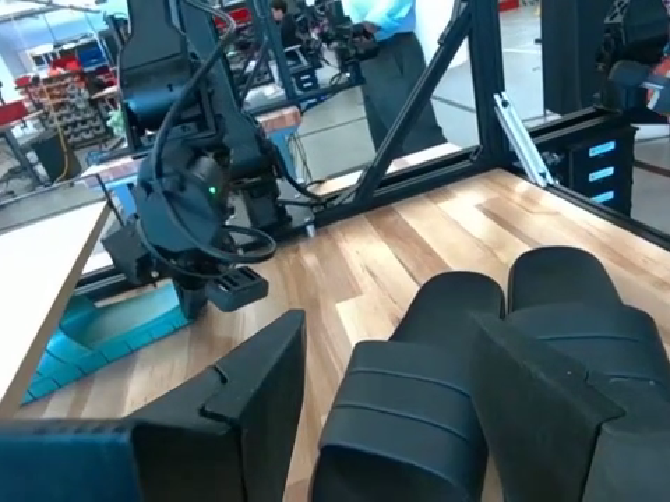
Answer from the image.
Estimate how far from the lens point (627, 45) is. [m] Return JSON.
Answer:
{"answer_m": 0.625}
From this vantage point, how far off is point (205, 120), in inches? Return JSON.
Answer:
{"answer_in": 15.3}
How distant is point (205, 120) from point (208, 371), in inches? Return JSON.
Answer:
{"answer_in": 13.9}
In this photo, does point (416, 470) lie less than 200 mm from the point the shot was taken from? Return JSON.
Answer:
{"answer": false}
